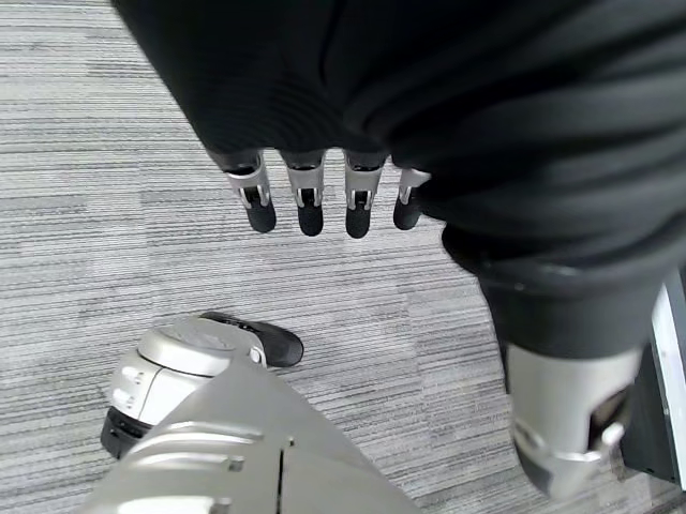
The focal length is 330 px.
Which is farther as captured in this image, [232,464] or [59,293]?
[59,293]

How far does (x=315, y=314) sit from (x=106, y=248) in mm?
360

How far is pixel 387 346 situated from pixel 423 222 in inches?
10.68

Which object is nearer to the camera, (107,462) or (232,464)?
(232,464)

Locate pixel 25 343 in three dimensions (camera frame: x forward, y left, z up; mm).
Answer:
(498, 488, -100)

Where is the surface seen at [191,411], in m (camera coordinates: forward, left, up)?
(0.152, 0.072, -0.061)

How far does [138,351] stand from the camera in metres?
0.251

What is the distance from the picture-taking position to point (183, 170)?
0.592 metres

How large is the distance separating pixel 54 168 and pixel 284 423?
25.40 inches

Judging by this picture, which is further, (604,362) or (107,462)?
(107,462)

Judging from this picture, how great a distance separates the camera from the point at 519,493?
68.9 cm

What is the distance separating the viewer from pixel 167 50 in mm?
61

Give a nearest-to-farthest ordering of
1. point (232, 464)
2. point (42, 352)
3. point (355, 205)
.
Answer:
1. point (232, 464)
2. point (355, 205)
3. point (42, 352)

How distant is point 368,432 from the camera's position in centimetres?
61.9

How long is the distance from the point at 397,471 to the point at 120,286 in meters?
0.583

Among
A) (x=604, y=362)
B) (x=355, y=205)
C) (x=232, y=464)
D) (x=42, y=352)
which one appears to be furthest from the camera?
(x=42, y=352)

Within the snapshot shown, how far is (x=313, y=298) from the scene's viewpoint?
2.039 feet

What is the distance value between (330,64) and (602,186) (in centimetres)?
4.7

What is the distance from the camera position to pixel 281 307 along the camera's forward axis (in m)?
0.604

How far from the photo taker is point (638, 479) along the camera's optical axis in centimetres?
78.7

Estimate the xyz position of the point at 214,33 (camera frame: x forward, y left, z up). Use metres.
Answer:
(0.058, 0.023, 0.042)

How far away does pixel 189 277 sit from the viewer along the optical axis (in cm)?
57.1

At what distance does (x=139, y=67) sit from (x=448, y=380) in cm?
82.4
